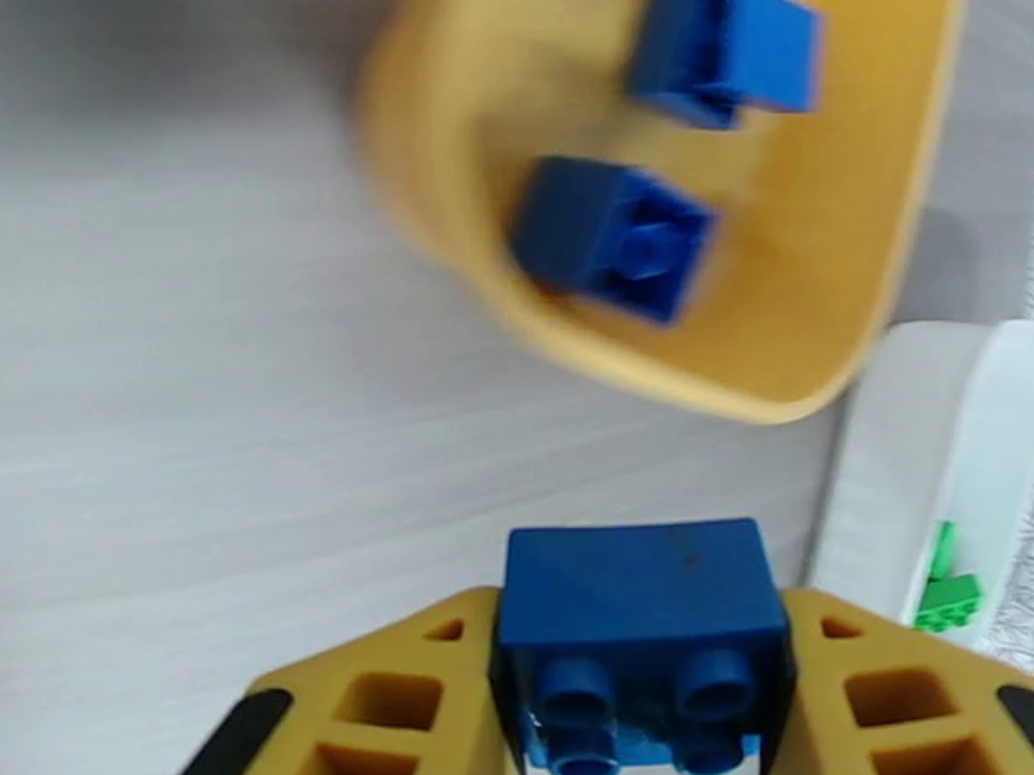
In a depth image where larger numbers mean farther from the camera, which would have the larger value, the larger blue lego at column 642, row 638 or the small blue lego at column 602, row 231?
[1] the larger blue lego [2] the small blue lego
[2]
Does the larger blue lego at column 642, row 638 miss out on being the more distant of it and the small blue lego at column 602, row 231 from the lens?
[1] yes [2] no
[1]
